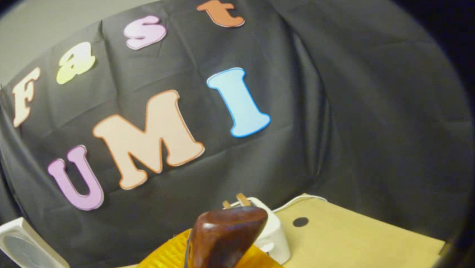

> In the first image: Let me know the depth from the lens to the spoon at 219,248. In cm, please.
5.1 centimetres.
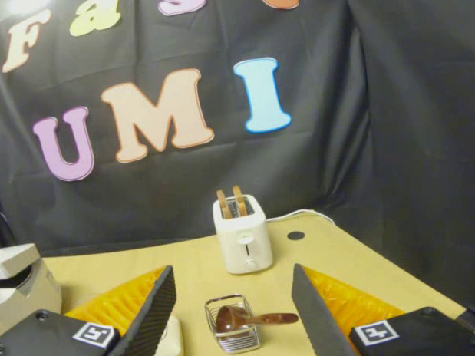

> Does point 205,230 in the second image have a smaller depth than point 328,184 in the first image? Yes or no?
No.
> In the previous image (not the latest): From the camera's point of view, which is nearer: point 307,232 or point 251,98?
Point 307,232.
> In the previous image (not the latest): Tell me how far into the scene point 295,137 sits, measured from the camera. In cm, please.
74.7 centimetres.
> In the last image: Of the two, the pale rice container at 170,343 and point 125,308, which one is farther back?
The pale rice container at 170,343.
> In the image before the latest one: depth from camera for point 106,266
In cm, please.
46.7 centimetres.
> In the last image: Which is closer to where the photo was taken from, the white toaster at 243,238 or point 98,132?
The white toaster at 243,238.
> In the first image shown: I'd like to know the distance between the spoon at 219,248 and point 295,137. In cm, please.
74.3 centimetres.
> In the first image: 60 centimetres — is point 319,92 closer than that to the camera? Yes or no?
No.
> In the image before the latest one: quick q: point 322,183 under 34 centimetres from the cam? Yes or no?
No.
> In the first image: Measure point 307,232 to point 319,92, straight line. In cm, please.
71.9 centimetres.
